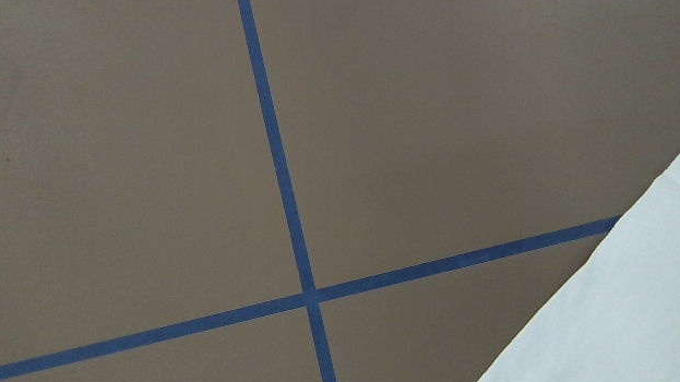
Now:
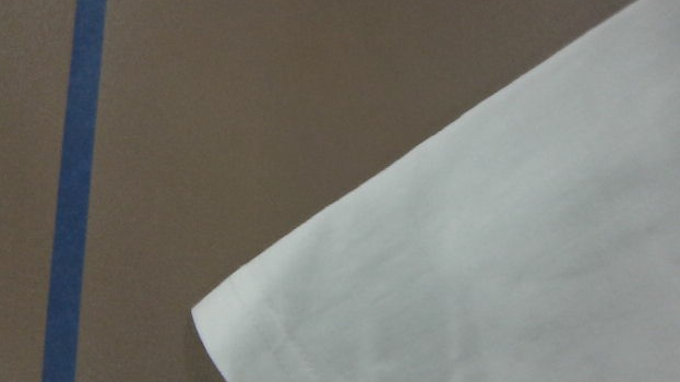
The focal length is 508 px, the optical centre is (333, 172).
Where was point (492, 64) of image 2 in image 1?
[504, 346]
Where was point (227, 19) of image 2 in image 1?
[385, 353]
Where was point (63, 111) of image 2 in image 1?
out of view
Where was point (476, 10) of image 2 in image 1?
[491, 322]
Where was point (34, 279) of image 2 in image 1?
out of view
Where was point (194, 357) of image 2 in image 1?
out of view
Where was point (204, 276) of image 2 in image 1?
out of view
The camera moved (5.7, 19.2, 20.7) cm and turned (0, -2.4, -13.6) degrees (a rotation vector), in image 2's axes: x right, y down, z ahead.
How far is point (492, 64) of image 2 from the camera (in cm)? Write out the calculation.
Match in image 1: (504, 346)
Lens distortion: small
Without the rotation = (504, 346) rotated by (0, 2.4, 13.6) degrees = (481, 387)
Shift in y = 387 - 64 = 323 px
Pixels from centre = 387 - 172 = 215 px
Depth = (focal length × move down - pixels from centre × move ahead) / shift = (508 × 19.2 - 215 × 20.7) / 323 = (9753.6 - 4450.5) / 323 = 5303.1 / 323 = 16.4 cm
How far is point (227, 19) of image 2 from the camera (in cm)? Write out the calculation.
Match in image 1: (385, 353)
Lens distortion: small
Without the rotation = (385, 353) rotated by (0, 2.4, 13.6) degrees = (362, 363)
Shift in y = 363 - 19 = 344 px
Pixels from centre = 363 - 172 = 191 px
Depth = (focal length × move down - pixels from centre × move ahead) / shift = (508 × 19.2 - 191 × 20.7) / 344 = (9753.6 - 3953.7) / 344 = 5799.9 / 344 = 16.9 cm
